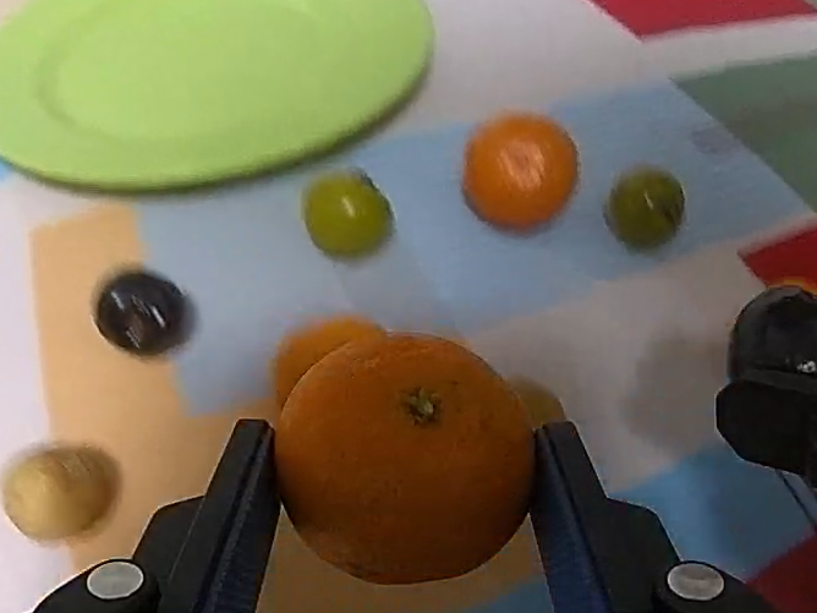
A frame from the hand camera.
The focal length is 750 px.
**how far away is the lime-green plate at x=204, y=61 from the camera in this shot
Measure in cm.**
Approx. 33.1 centimetres

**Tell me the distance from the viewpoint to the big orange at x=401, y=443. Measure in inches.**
Approx. 3.9 inches

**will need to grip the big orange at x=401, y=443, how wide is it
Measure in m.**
Approx. 0.038 metres

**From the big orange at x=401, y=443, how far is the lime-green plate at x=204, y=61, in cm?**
Approx. 27.3 centimetres

